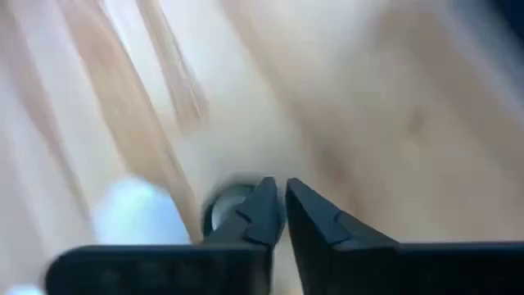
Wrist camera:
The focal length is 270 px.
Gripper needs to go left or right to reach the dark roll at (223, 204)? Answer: left
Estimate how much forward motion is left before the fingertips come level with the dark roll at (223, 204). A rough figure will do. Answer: about 3 in
